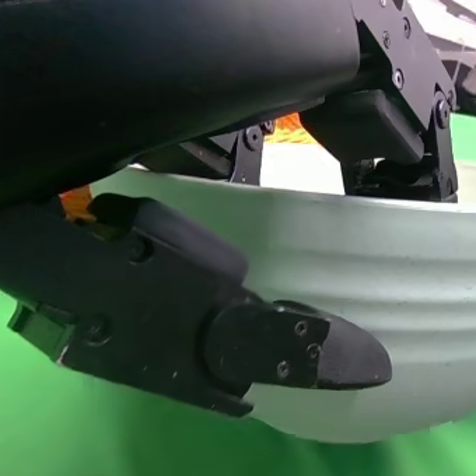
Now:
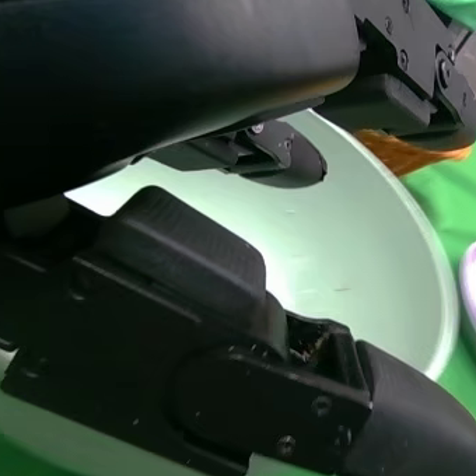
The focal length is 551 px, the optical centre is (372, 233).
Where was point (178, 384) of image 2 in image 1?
on the gripper
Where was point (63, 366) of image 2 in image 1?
on the gripper
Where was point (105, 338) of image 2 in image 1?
on the gripper
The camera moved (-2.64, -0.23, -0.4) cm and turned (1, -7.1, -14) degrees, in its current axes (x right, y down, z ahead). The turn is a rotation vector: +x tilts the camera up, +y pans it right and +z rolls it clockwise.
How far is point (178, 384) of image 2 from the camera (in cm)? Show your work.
Match in image 1: it moves with the camera, so can't triangulate
Estimated depth ≈ 7.4 cm
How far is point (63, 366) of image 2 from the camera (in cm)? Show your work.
Match in image 1: it moves with the camera, so can't triangulate
Estimated depth ≈ 6.8 cm
